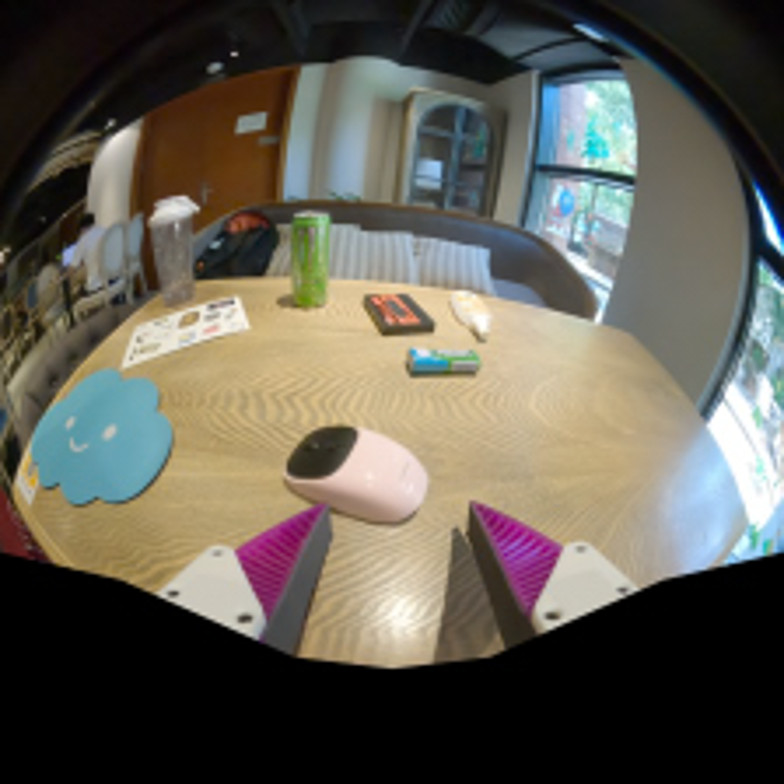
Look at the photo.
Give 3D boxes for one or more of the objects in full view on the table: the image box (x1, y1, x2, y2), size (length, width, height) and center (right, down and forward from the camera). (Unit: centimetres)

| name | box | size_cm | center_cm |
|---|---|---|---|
| pink computer mouse | [284, 427, 427, 522] | [9.8, 5.7, 3.2] | [-2.5, 6.0, 21.5] |

